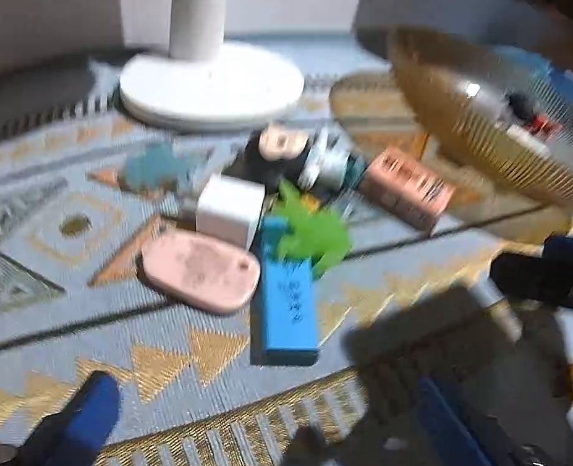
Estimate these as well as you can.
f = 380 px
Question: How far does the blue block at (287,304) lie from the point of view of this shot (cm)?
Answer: 16.5 cm

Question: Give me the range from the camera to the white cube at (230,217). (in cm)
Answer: 18.0 cm

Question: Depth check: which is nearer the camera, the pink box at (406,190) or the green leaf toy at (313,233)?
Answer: the green leaf toy

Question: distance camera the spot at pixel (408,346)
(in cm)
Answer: 17.5 cm

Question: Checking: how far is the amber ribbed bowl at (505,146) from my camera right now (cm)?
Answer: 21.6 cm

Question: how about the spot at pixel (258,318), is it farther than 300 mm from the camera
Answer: no

